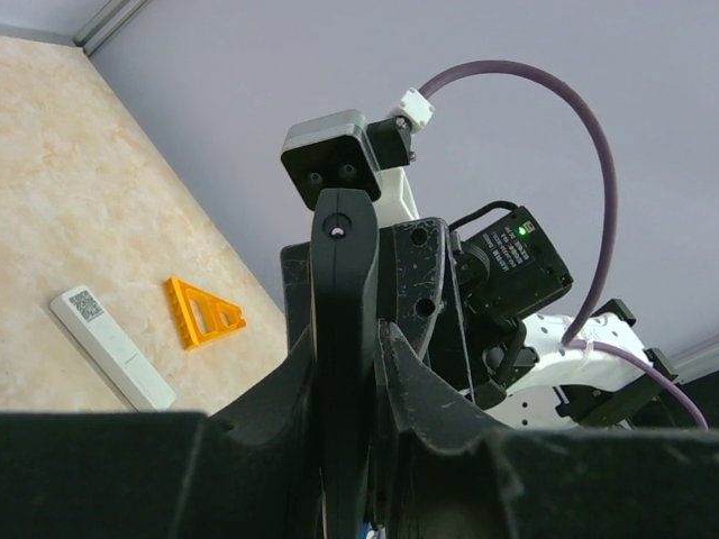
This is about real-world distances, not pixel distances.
Input: The point at (103, 188) is how far from the point at (307, 426)?
Output: 24.6 inches
Input: Which is closer to where the photo was taken from, the point at (230, 327) or the point at (307, 426)?
Output: the point at (307, 426)
Input: How much distance separates the camera from the point at (103, 188)?
Output: 24.3 inches
Input: What's the range from the camera to the point at (406, 257)?
Output: 8.5 inches
Input: In terms of distance from the camera, does the point at (592, 96) exceed the point at (347, 502)? (Y/N)
Output: Y
Input: camera to the point at (680, 275) distance pls
Output: 32.4 inches
